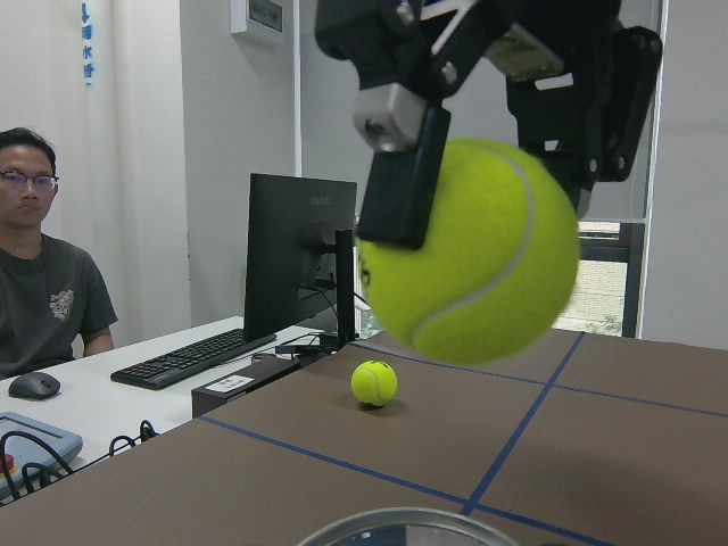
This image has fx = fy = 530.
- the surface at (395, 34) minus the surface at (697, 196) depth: -193.0 cm
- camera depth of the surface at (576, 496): 55.6 cm
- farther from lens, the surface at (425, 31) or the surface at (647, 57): the surface at (647, 57)
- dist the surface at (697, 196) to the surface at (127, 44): 243.2 cm
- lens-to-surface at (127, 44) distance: 227.6 cm
